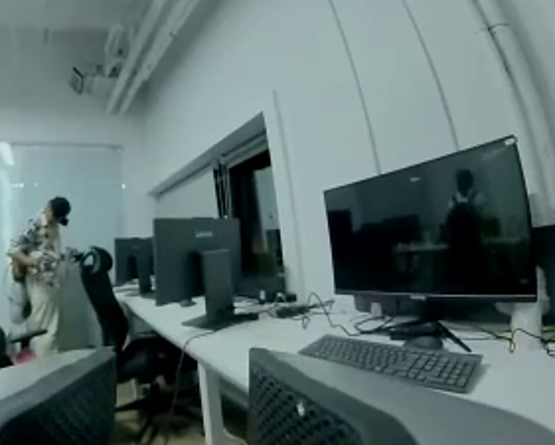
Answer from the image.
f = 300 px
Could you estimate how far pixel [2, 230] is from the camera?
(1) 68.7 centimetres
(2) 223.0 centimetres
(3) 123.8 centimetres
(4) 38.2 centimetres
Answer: 2
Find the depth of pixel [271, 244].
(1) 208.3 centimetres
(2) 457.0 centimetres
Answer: 1
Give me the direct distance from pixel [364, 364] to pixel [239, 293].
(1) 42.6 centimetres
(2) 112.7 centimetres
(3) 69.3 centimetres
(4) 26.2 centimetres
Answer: 2
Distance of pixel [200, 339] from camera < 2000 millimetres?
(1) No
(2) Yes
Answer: 2
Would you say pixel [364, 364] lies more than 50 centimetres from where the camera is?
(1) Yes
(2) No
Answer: 1
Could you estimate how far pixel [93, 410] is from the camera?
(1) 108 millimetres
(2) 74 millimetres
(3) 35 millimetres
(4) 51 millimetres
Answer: 2
